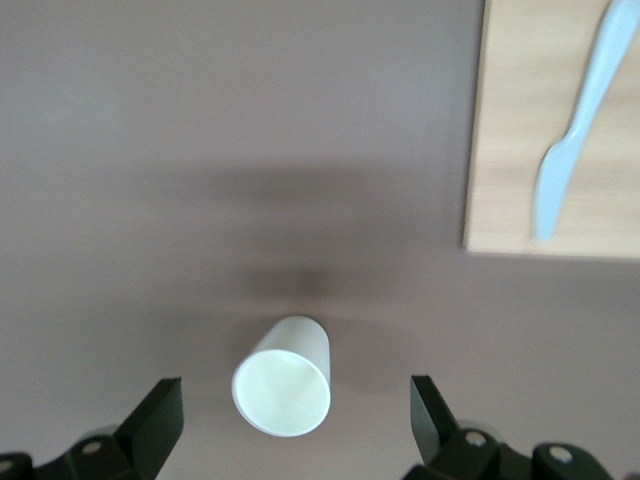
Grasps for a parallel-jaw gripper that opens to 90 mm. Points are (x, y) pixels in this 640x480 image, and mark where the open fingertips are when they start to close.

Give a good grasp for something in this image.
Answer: [[245, 340], [341, 375]]

